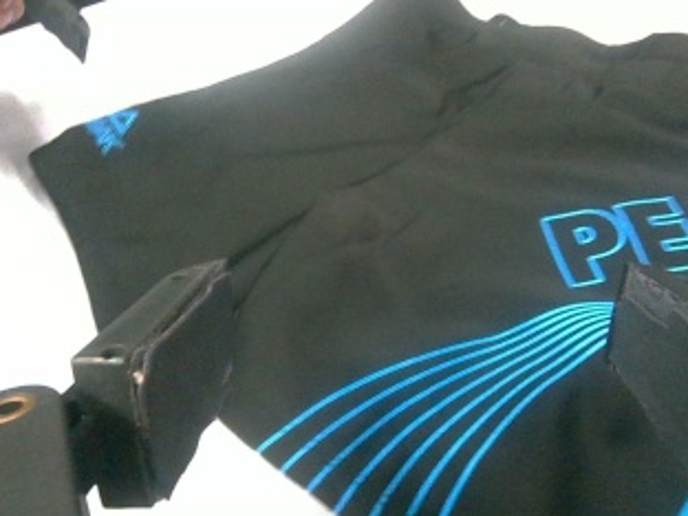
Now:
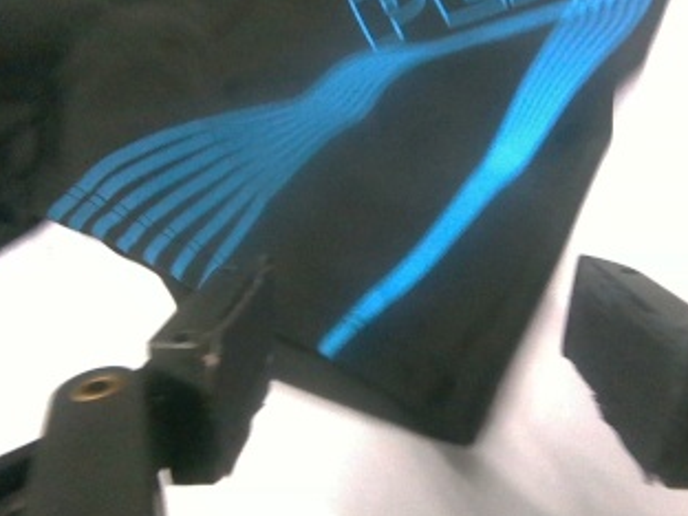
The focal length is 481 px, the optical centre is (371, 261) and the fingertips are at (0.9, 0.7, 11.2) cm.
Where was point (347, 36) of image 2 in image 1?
[543, 273]
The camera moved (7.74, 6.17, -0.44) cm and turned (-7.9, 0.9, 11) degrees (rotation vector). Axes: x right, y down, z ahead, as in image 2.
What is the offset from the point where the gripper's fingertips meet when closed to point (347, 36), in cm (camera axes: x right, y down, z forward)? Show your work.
In image 1: (543, 273)
Lens distortion: small
With the camera's turn undone = (543, 273) rotated by (7.9, -0.9, -11) degrees = (529, 174)
Parallax in x = 529 - 347 = 182 px
Pixels from centre = 529 - 371 = 158 px
Depth = (focal length * move right - pixels from centre * move ahead) / parallax = (481 * 7.74 - 158 * (-0.44)) / 182 = (3722.94 - (-69.52)) / 182 = 3792.46 / 182 = 20.8 cm
Right of the camera = (x - centre x) * depth / focal length = (347 - 371) * 20.8 / 481 = -1.0 cm
Down from the camera = (y - centre y) * depth / focal length = (36 - 261) * 20.8 / 481 = -9.7 cm
From the fingertips = (right, down, depth) - fingertips = (-1.0, -9.7, 20.8) - (0.9, 0.7, 11.2) = (-1.9, -10.4, 9.6) cm
Would the fingertips close on that exact spot? no
